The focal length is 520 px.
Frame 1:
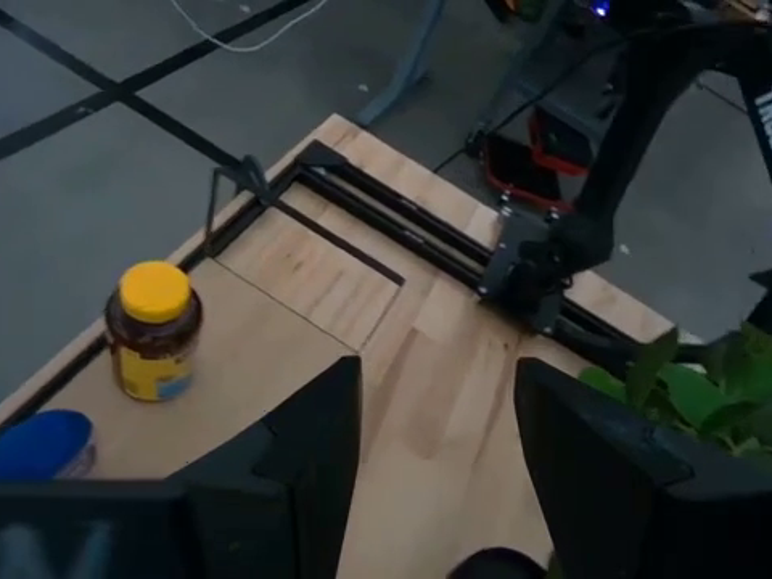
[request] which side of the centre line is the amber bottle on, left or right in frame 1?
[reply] left
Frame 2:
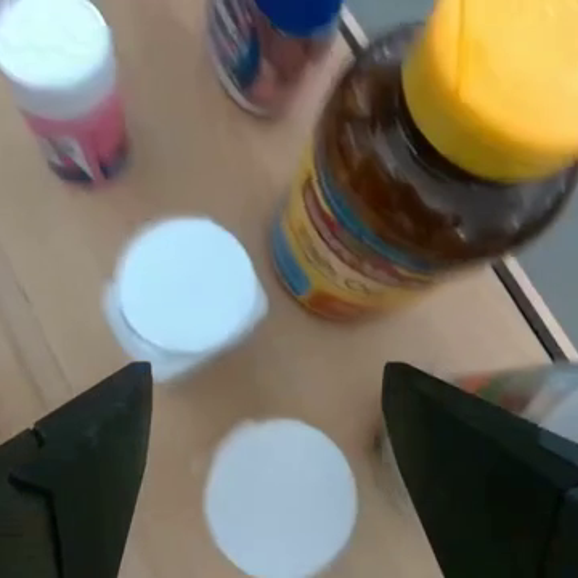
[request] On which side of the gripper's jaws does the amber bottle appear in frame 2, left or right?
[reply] right
